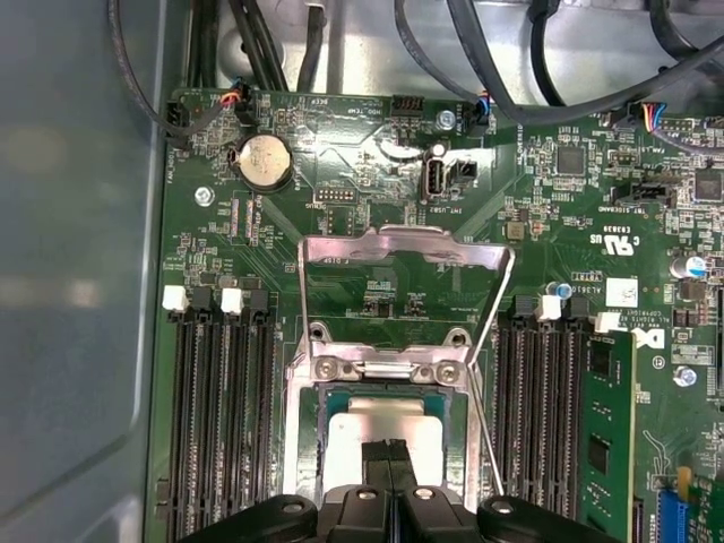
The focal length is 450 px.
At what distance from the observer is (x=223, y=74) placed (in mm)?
195

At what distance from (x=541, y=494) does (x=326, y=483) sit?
0.083 metres

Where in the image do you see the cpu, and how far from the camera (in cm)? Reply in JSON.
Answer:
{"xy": [389, 419], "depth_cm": 16.8}

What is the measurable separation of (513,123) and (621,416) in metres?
0.117

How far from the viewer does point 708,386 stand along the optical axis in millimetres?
179

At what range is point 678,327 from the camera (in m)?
0.180

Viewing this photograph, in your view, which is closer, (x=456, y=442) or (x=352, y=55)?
(x=456, y=442)

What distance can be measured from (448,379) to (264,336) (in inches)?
2.85

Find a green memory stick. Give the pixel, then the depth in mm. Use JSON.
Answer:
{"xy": [604, 419], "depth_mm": 158}

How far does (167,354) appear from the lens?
17.2 cm

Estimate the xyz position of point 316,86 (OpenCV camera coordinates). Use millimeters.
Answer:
(-19, -82, 194)

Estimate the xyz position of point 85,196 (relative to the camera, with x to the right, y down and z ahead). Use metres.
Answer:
(-0.079, -0.023, 0.128)

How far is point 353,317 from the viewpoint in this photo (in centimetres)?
17.6

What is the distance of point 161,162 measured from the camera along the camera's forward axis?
0.572ft

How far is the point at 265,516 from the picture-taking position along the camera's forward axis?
92 mm

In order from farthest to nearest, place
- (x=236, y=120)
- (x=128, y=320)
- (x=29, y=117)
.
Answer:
1. (x=236, y=120)
2. (x=128, y=320)
3. (x=29, y=117)

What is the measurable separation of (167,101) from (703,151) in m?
0.207

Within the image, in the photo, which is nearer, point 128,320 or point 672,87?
point 128,320

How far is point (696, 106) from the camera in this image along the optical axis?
0.632ft
